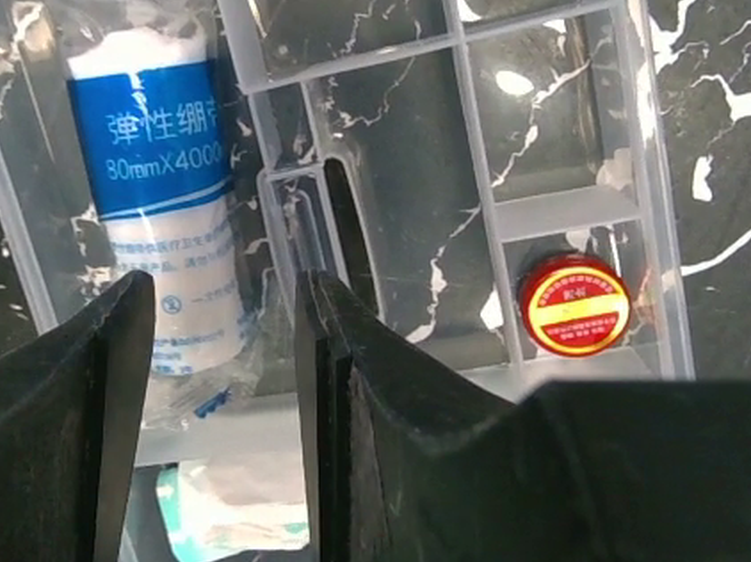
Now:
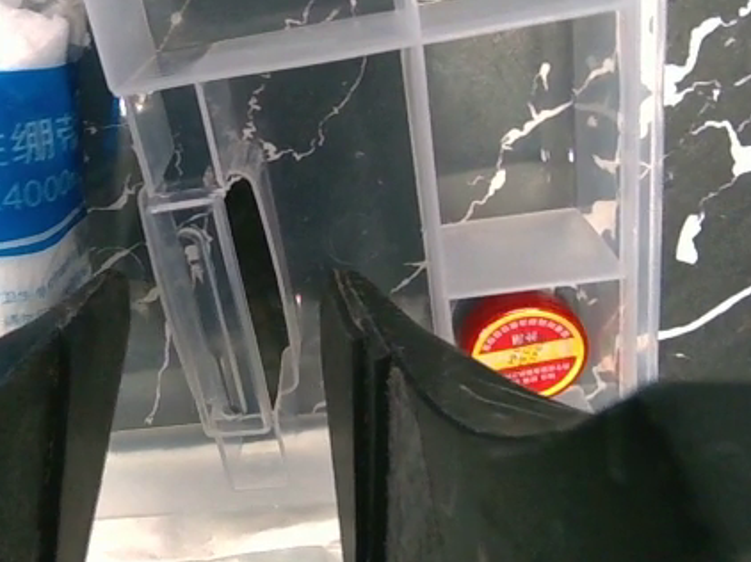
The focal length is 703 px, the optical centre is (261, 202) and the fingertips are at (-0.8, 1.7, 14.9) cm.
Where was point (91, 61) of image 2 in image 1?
[225, 62]
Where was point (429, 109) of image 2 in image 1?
[475, 92]
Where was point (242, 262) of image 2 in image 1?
[337, 217]
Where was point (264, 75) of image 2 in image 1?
[348, 73]
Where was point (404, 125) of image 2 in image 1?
[458, 105]
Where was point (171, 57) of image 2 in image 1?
[281, 60]
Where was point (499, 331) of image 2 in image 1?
[552, 287]
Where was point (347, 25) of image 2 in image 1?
[407, 25]
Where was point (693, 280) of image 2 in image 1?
[711, 216]
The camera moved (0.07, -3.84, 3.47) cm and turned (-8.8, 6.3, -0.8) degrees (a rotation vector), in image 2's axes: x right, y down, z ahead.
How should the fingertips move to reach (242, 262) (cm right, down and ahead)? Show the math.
Match in image 1: (337, 217)
Lens distortion: small
Without the rotation = (337, 217) rotated by (8.8, -6.3, 0.8) degrees = (260, 109)
Parallax in y = 109 − 262 = -153 px
Pixels from centre = 109 − 202 = -93 px
Depth = (focal length × move down − pixels from centre × move ahead) / parallax = (703 × (-3.84) − (-93) × 3.47) / (-153) = (-2699.52 − (-322.71)) / (-153) = -2376.81 / (-153) = 15.5 cm
Right of the camera = (x − centre x) × depth / focal length = (242 − 261) × 15.5 / 703 = -0.4 cm
Down from the camera = (y − centre y) × depth / focal length = (262 − 202) × 15.5 / 703 = 1.3 cm
From the fingertips = (right, down, depth) − fingertips = (-0.4, 1.3, 15.5) − (-0.8, 1.7, 14.9) = (0.4, -0.4, 0.6) cm
Between the fingers? maybe
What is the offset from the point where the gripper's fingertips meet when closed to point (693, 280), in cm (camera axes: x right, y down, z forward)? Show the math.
Match in image 1: (711, 216)
Lens distortion: small
Without the rotation = (711, 216) rotated by (8.8, -6.3, 0.8) degrees = (612, 115)
Parallax in y = 115 − 280 = -165 px
Pixels from centre = 115 − 202 = -87 px
Depth = (focal length × move down − pixels from centre × move ahead) / parallax = (703 × (-3.84) − (-87) × 3.47) / (-165) = (-2699.52 − (-301.89)) / (-165) = -2397.63 / (-165) = 14.5 cm
Right of the camera = (x − centre x) × depth / focal length = (693 − 261) × 14.5 / 703 = 8.9 cm
Down from the camera = (y − centre y) × depth / focal length = (280 − 202) × 14.5 / 703 = 1.6 cm
From the fingertips = (right, down, depth) − fingertips = (8.9, 1.6, 14.5) − (-0.8, 1.7, 14.9) = (9.7, -0.1, -0.4) cm
Between the fingers? no
